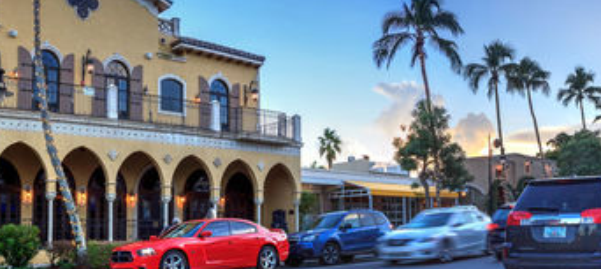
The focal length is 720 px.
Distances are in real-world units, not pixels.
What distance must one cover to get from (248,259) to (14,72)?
1173 cm

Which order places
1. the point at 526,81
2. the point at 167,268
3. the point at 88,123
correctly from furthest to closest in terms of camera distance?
the point at 526,81 > the point at 88,123 > the point at 167,268

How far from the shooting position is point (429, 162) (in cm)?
3627

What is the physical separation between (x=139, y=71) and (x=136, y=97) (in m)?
1.10

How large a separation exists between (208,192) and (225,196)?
1.16m

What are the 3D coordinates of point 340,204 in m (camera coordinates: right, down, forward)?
(2.21, 3.97, 40.73)

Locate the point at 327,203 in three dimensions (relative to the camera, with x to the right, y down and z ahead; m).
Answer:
(1.50, 3.84, 40.41)

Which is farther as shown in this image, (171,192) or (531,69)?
(531,69)

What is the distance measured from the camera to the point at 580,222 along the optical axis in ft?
34.7

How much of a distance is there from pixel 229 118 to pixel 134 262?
14992 millimetres

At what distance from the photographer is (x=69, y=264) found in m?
19.3

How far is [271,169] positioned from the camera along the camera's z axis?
32203 millimetres

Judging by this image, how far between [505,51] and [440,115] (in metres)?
11.0

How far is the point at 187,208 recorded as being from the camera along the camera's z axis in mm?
30611

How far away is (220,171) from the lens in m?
28.4

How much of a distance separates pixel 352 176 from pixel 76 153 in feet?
62.3

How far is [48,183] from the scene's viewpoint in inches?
918

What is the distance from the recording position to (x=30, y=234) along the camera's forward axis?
62.3 feet

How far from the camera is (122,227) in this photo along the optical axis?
1108 inches

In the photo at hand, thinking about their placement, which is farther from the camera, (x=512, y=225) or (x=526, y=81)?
(x=526, y=81)

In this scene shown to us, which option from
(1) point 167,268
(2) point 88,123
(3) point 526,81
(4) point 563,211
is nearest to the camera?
(4) point 563,211

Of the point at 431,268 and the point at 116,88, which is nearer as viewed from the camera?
the point at 431,268

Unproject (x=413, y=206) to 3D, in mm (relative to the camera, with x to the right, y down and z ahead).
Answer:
(7176, 4575, 46073)
